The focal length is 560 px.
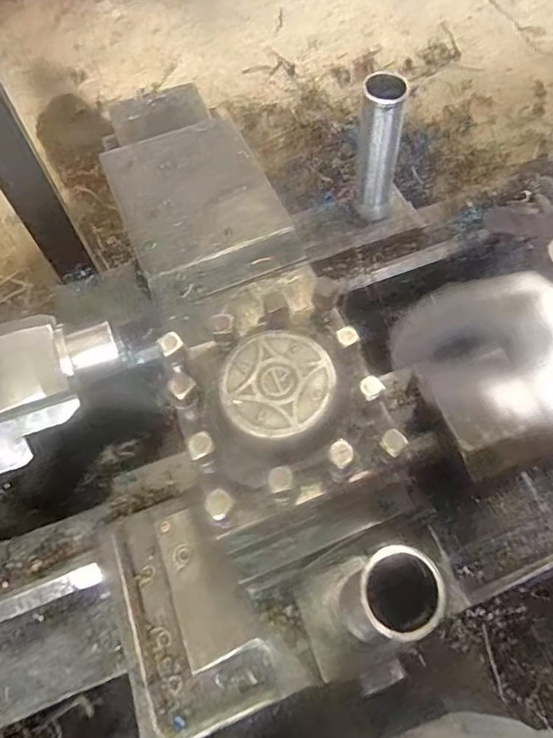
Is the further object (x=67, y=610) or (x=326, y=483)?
(x=67, y=610)

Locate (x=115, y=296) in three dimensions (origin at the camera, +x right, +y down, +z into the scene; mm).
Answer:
(-194, -91, 689)

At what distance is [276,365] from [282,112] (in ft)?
5.899

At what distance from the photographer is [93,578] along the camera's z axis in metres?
0.591

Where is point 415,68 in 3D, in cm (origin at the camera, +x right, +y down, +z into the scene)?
(53.2, -115.3, 202.5)

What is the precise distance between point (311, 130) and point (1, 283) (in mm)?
1123

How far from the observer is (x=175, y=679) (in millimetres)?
528

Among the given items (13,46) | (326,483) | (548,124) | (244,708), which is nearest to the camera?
(326,483)

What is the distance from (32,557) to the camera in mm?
596

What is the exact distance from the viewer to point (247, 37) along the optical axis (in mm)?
2135

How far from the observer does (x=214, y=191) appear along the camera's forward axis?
26.84 inches

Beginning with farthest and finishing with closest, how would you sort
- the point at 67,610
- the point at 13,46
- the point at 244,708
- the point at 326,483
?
the point at 13,46 → the point at 67,610 → the point at 244,708 → the point at 326,483

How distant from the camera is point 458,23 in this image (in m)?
2.120

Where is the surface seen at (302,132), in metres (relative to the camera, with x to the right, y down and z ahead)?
(0.093, -0.837, 1.906)

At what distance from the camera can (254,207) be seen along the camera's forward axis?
663 millimetres

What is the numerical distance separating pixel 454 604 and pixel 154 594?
279 millimetres

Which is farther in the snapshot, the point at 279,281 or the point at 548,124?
the point at 548,124

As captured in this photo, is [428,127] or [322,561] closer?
[322,561]

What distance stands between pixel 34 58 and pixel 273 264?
2.050 meters

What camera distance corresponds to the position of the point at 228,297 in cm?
64.4

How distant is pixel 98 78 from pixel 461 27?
1456 mm

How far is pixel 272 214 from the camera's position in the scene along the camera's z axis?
25.71 inches

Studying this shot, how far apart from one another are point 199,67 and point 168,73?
116mm
